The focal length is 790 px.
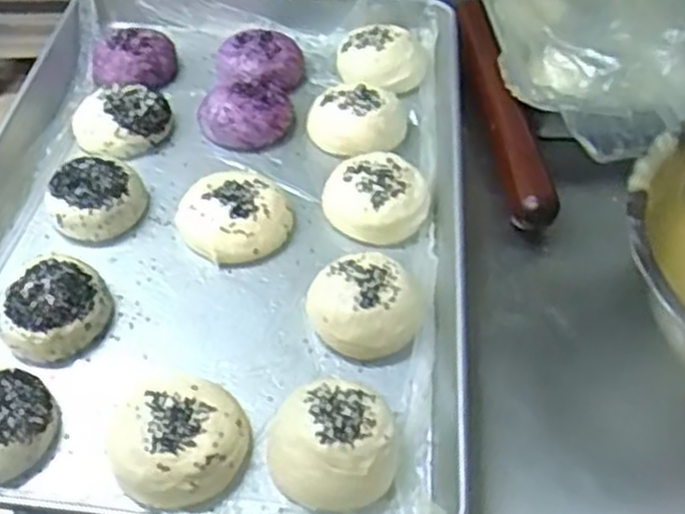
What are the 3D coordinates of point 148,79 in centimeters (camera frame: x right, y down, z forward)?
(-19.5, -17.8, 78.5)

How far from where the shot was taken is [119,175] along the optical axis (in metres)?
0.649

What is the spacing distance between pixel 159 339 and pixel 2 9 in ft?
5.360

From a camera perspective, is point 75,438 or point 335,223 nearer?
point 75,438

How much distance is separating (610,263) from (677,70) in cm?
16.1

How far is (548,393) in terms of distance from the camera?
0.582 meters

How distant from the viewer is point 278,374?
0.569m

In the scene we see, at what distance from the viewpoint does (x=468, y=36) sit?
2.667ft

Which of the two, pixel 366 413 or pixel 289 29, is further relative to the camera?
pixel 289 29

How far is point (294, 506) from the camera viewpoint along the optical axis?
497 mm

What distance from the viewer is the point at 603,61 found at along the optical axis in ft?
2.312

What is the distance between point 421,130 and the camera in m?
0.758

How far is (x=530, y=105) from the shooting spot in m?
0.706

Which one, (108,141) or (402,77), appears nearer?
(108,141)

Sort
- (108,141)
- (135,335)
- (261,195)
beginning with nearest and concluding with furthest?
(135,335), (261,195), (108,141)

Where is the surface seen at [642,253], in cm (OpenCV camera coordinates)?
(19.7, -0.2, 54.3)

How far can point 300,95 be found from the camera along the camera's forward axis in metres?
0.796

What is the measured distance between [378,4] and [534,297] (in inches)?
14.77

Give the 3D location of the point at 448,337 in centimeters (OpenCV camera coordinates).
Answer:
(7.7, 5.9, 59.2)

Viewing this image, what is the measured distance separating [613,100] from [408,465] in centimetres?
36.3

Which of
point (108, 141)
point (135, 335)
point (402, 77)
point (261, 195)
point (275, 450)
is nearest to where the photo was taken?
point (275, 450)

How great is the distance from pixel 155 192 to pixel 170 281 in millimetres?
107

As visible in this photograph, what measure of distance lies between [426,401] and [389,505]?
0.084 metres
